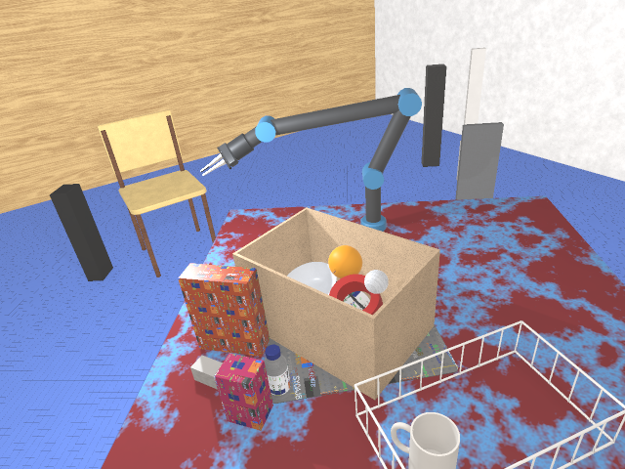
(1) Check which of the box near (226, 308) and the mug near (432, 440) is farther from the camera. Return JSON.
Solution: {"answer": "box"}
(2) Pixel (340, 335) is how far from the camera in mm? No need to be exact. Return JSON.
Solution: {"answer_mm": 840}
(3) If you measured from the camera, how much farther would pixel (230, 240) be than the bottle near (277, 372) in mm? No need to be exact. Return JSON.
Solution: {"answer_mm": 611}
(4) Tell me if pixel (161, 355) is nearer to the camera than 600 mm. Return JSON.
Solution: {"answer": false}
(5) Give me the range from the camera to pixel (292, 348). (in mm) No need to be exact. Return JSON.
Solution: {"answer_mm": 989}
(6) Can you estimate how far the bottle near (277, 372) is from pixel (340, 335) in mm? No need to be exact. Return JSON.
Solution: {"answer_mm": 144}
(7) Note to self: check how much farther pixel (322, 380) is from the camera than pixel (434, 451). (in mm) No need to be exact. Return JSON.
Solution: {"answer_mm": 157}
